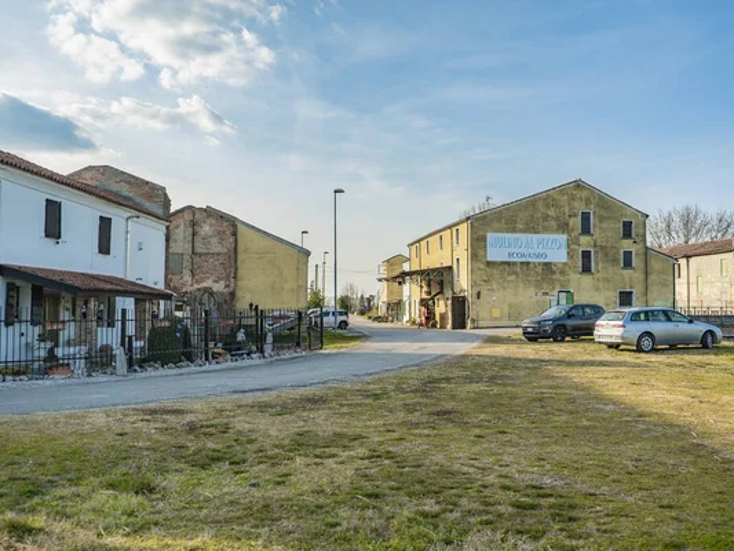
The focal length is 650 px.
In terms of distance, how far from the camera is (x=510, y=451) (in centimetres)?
663

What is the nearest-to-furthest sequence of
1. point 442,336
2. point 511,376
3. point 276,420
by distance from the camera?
point 276,420, point 511,376, point 442,336

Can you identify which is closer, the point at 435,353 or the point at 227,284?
the point at 435,353

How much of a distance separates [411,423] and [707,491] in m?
3.85

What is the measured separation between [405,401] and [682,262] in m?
56.4

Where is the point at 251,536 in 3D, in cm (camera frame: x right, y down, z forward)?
(-73, 166, 414)

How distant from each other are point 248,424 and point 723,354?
17.7 m

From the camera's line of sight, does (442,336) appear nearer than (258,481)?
No

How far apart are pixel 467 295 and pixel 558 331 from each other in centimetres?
1759

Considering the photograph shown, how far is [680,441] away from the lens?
711cm

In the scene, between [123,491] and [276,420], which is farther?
[276,420]

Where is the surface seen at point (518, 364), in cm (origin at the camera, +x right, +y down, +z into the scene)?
(407, 238, 1736)

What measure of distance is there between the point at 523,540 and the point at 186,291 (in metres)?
39.3

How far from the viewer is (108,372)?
1594 cm

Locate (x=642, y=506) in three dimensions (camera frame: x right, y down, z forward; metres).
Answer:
(2.02, 1.69, 4.72)

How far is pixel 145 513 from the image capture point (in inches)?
183

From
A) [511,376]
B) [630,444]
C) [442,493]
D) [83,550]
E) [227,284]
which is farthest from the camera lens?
[227,284]

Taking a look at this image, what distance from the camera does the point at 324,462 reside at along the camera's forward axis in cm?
614

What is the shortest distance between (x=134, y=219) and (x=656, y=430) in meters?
25.7

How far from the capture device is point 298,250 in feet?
136

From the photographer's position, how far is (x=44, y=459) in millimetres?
6168

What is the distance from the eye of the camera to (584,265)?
46.4 metres

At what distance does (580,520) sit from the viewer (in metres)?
4.42
